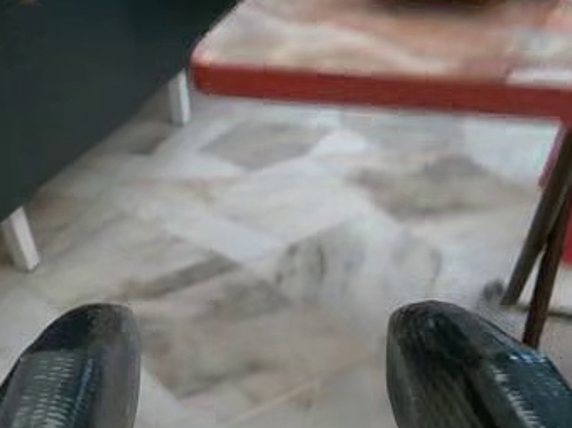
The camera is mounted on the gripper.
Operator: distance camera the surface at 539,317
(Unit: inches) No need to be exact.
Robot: 34 inches
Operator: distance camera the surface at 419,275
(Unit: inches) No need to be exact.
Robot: 52 inches
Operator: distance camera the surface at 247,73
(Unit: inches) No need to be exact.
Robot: 14 inches
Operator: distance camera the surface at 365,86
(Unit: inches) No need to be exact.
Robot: 13 inches
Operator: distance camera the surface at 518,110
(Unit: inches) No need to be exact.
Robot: 12 inches
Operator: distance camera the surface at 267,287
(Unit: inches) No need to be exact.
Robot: 52 inches
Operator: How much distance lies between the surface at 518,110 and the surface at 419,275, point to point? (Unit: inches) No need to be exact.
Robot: 41 inches
